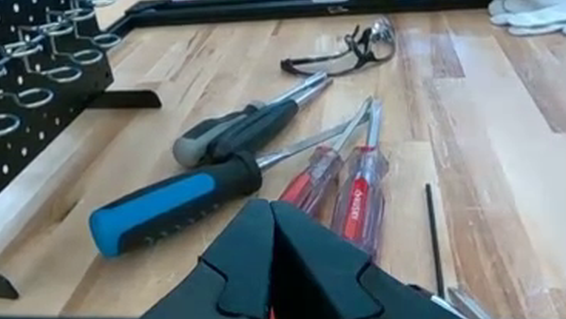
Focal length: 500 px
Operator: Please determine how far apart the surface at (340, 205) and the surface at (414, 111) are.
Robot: The estimated distance from the surface at (414, 111) to the surface at (340, 205) is 15.8 centimeters.
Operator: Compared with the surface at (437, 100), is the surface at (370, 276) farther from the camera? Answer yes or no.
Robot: no
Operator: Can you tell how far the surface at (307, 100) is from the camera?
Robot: The surface at (307, 100) sits 50.0 centimeters from the camera.
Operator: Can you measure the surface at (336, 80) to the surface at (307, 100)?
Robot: The straight-line distance between the surface at (336, 80) and the surface at (307, 100) is 5.3 centimeters.
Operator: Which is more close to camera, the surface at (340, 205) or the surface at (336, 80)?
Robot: Between the surface at (340, 205) and the surface at (336, 80), the one more in the foreground is the surface at (340, 205).
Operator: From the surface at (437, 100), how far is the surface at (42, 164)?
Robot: The segment joining the surface at (437, 100) and the surface at (42, 164) has a length of 37.5 centimeters.
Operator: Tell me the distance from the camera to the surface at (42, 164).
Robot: Along the camera's viewing axis, the surface at (42, 164) is 45.3 centimeters out.
